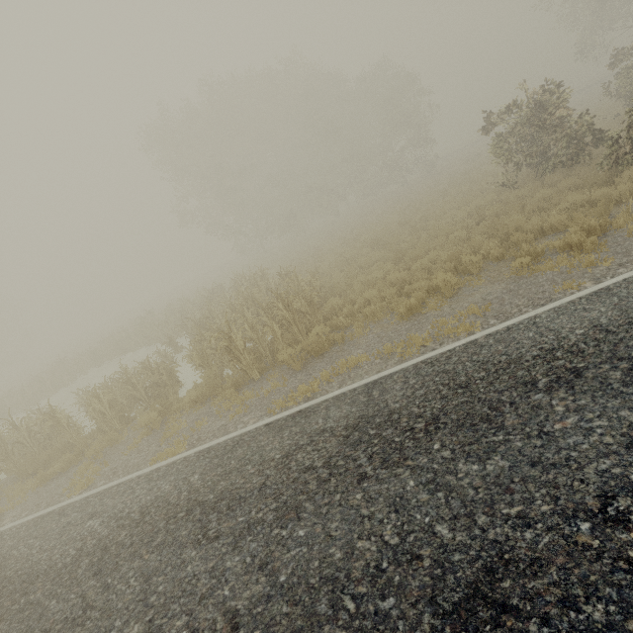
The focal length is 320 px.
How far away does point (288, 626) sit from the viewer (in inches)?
114

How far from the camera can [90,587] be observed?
14.4 feet

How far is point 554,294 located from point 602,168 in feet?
23.8

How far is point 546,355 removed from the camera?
4465 millimetres

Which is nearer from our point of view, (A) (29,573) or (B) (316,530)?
(B) (316,530)

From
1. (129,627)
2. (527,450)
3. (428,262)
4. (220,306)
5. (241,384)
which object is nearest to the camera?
(527,450)

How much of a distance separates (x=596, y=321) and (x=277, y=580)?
5401 millimetres

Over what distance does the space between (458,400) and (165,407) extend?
819 centimetres

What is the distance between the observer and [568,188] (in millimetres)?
10602

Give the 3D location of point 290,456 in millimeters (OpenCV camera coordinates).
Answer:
(-414, 2211, 5000)

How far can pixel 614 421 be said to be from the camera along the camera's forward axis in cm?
322

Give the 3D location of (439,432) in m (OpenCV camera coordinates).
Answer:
(1.59, 1.50, 4.09)

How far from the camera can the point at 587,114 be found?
36.4 ft

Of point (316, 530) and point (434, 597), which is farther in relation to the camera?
point (316, 530)

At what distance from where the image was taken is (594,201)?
895cm

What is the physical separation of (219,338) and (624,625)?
33.2 ft

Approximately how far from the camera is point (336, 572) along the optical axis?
10.3 feet

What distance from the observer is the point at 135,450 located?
818 centimetres

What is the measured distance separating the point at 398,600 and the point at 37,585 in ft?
19.1

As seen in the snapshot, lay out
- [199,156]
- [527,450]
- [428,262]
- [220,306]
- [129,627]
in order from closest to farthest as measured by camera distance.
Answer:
[527,450]
[129,627]
[428,262]
[220,306]
[199,156]

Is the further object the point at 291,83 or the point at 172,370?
the point at 291,83
